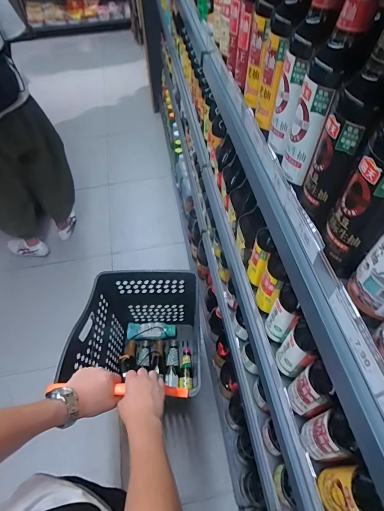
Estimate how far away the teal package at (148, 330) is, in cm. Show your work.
Endpoints: (126, 331), (176, 331)
True size ~ 22.8 cm
Size in pixels = 176 - 126 = 50 px
Focal length ~ 310 px
Distance = focal length * true size / size in pixels = 310 * 22.8 / 50 = 141.4 cm
